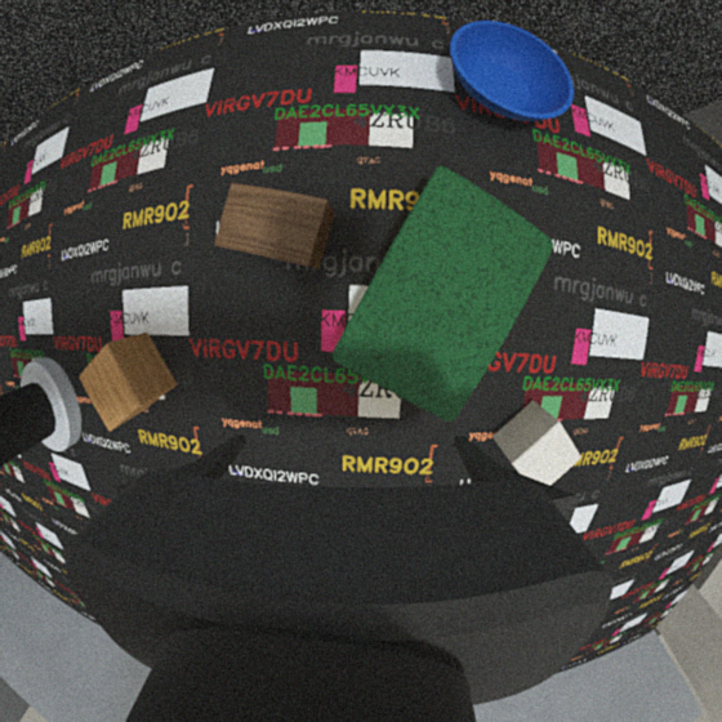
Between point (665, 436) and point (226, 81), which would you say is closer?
point (226, 81)

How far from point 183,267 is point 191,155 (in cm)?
7.8

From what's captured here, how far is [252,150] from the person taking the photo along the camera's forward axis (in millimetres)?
160

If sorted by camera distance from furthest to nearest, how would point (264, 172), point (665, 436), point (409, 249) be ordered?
point (665, 436) → point (264, 172) → point (409, 249)

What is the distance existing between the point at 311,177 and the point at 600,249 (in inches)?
7.61

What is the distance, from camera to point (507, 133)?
0.496 feet

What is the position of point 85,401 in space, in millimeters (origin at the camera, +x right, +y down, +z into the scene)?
(-241, 36, 206)

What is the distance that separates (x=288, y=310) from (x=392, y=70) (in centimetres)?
17.2

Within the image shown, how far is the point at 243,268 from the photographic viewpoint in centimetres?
17.8

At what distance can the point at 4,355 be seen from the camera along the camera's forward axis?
202mm

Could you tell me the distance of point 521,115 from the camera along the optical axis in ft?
0.40

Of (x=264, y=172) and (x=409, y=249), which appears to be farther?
(x=264, y=172)

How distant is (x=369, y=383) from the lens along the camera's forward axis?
192mm

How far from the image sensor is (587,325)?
0.582ft

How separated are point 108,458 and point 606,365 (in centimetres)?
41.6

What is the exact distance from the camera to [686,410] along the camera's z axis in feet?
0.62

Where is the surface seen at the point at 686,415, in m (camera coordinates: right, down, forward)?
(0.313, 0.053, 0.190)
